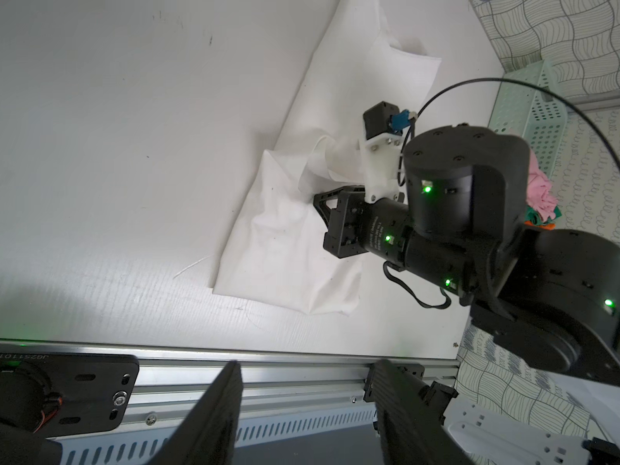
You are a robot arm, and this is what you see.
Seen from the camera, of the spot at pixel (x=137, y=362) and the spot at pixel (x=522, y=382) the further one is the spot at pixel (x=522, y=382).
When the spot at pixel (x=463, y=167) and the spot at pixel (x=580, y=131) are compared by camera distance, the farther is the spot at pixel (x=580, y=131).
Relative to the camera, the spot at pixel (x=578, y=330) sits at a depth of 15.4 centimetres.
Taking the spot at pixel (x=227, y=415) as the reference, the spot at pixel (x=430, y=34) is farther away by 38.5 centimetres.
